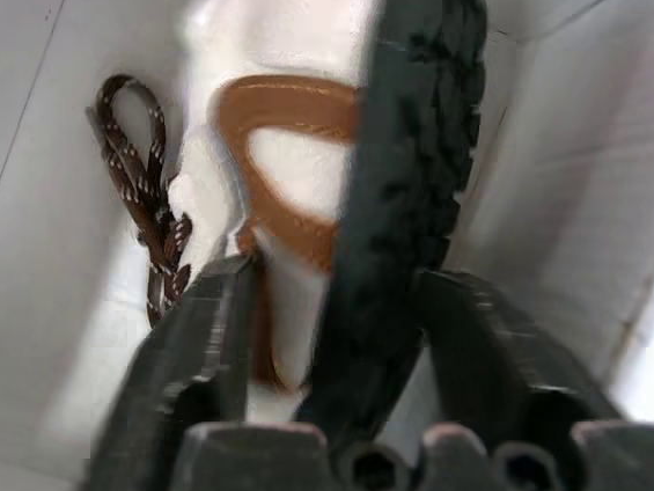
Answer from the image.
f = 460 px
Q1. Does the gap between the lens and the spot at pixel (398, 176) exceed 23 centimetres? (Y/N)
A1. N

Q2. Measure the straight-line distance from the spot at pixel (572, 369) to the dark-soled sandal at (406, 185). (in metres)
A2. 0.046 metres

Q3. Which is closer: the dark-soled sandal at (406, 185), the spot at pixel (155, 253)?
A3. the dark-soled sandal at (406, 185)

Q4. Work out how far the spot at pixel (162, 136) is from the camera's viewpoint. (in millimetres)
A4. 167 millimetres

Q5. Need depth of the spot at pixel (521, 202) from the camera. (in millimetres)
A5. 157 millimetres

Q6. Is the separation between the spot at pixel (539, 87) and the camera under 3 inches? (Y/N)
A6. N

